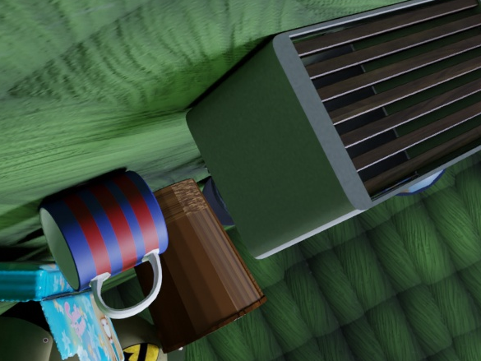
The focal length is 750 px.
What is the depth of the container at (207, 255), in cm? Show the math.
Edges: (156, 192), (227, 324)
Physical size ≈ 17.7 cm
Size in pixels = √((227 - 156)² + (324 - 192)²) = 150 px
Distance = focal length · physical size / size in pixels = 750 · 17.7 / 150 = 88.5 cm
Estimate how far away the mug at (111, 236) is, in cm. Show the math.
Edges: (87, 183), (137, 314)
Physical size ≈ 11.3 cm
Size in pixels = √((137 - 87)² + (314 - 183)²) = 140 px
Distance = focal length · physical size / size in pixels = 750 · 11.3 / 140 = 60.5 cm
